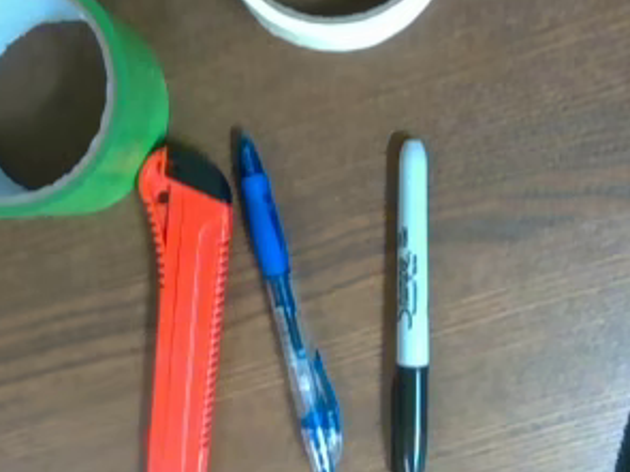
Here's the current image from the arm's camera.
The photo places the point at <39, 272> at a depth of 29.1 centimeters.
The point at <351, 342> appears at a camera distance of 28.2 centimeters.
The point at <191, 156> sits 27.0 centimeters from the camera.
The point at <105, 342> sits 29.0 centimeters from the camera.
The camera is separated from the point at <609, 176> by 27.2 centimeters.
In camera coordinates, the point at <500, 458> has a depth of 27.9 centimeters.
Taking depth into account, the point at <500, 458> and the point at <609, 176> are 11.8 centimeters apart.
